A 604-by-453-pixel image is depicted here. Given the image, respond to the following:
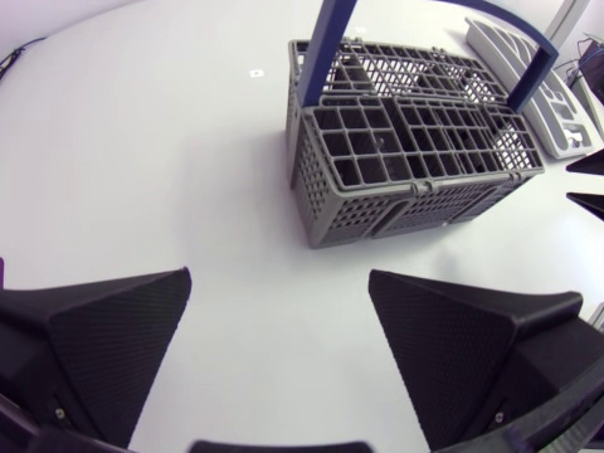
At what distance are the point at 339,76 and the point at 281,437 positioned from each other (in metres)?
0.302

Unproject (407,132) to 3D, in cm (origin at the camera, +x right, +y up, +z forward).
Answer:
(7.3, 6.2, 17.8)

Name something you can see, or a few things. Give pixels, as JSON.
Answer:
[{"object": "drawer organizer", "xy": [556, 120]}]

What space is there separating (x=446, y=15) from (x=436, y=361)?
31.75 inches

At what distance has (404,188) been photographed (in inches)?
6.30

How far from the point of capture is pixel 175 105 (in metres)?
0.309

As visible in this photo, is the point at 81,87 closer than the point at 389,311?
No

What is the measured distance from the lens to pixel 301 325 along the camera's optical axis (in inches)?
9.46

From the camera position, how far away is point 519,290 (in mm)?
274

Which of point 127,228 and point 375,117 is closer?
point 375,117

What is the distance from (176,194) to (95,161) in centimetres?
12.7

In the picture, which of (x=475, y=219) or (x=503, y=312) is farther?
(x=475, y=219)

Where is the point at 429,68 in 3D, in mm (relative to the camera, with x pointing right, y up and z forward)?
(118, 138, 209)

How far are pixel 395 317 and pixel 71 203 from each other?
339 millimetres

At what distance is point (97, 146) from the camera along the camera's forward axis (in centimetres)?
27.6

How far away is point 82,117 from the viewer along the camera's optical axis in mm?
289

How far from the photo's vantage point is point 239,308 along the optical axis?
239 mm

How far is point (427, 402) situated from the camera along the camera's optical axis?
68mm
